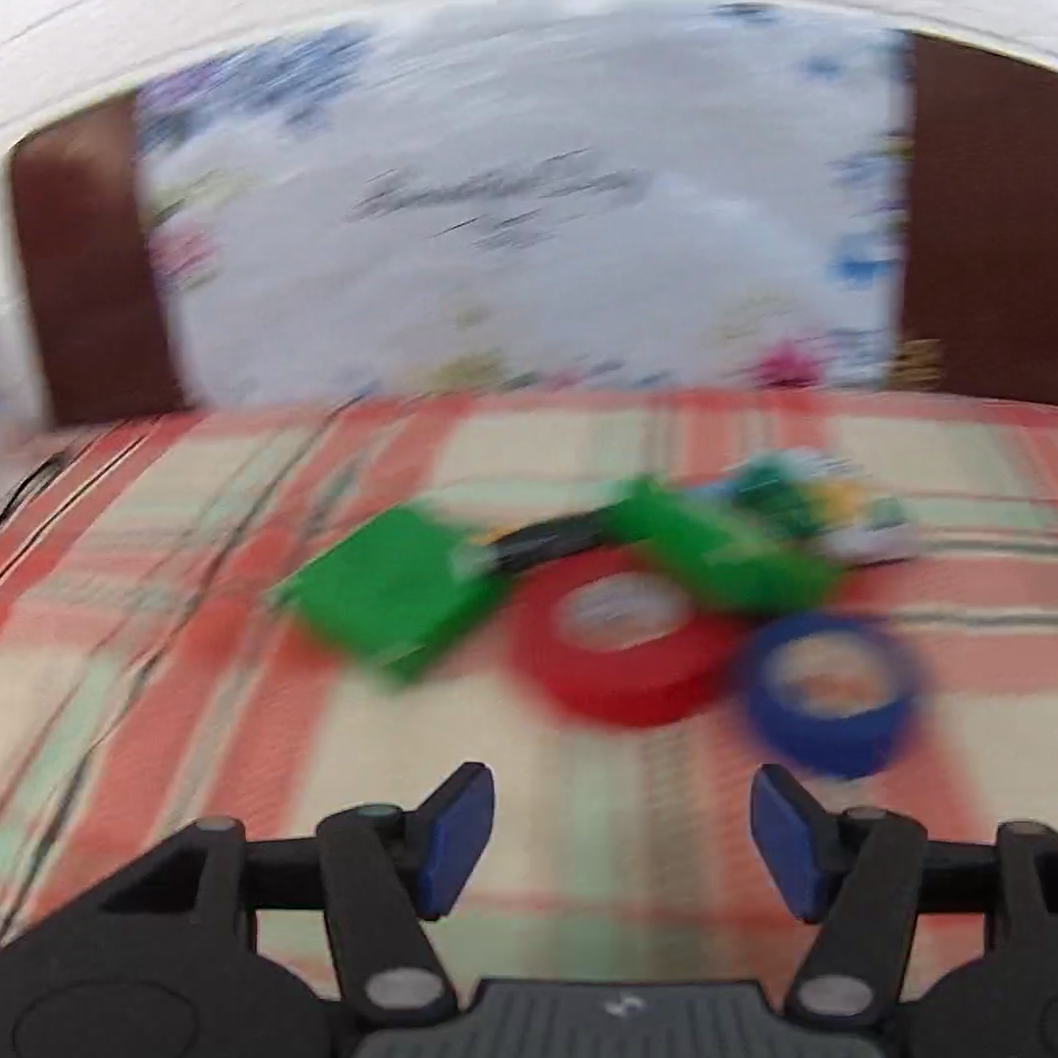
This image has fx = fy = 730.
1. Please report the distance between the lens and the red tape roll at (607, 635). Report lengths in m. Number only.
0.212
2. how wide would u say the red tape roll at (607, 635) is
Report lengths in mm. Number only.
69
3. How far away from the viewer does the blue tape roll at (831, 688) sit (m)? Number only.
0.195
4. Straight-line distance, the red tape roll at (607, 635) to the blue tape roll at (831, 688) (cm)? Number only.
6.6
